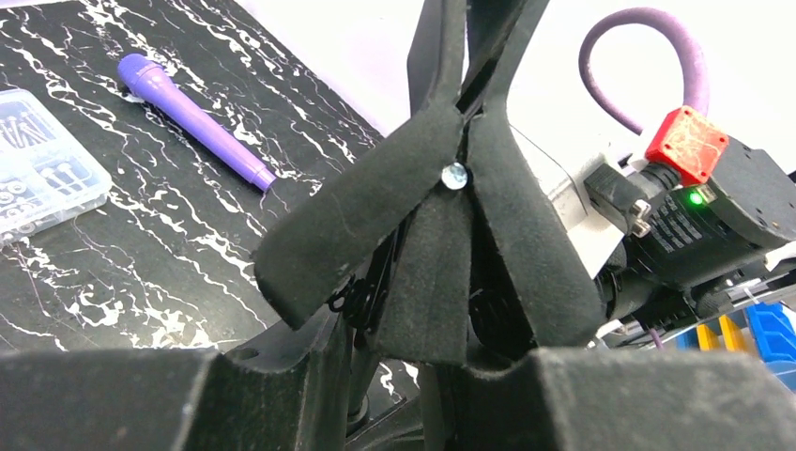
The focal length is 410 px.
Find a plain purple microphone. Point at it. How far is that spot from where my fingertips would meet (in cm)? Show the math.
Where the fingertips would meet: pixel (384, 277), depth ≈ 14.9 cm
Plain purple microphone: pixel (142, 74), depth ≈ 49.6 cm
Forward = object depth - fingertip depth = 49.6 - 14.9 = 34.7 cm
Right of the fingertips ≈ -30.4 cm
Down from the fingertips ≈ -20.8 cm
Straight-line distance = sqrt(forward^2 + right^2 + down^2) = sqrt(34.7^2 + (-30.4)^2 + (-20.8)^2) = 50.6 cm
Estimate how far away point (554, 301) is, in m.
0.062
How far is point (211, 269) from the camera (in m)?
0.455
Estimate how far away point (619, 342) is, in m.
0.786
